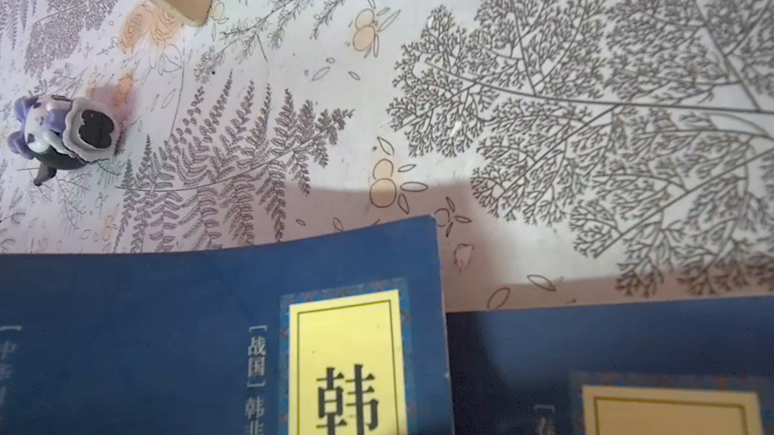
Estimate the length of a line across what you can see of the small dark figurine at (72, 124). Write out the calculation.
Actual span ≈ 5.7 cm
Endpoints: (11, 149), (109, 110)
Span in the image = √((109 - 11)² + (149 - 110)²) = 105 px
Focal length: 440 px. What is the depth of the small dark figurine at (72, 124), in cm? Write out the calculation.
Depth = focal length · actual span / span in the image = 440 · 5.7 / 105 = 23.9 cm
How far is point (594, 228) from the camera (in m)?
0.109
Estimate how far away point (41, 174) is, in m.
0.253
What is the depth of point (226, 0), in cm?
21.7
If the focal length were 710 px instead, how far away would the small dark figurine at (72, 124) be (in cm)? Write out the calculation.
Depth = focal length · actual span / span in the image = 710 · 5.7 / 105 = 38.5 cm
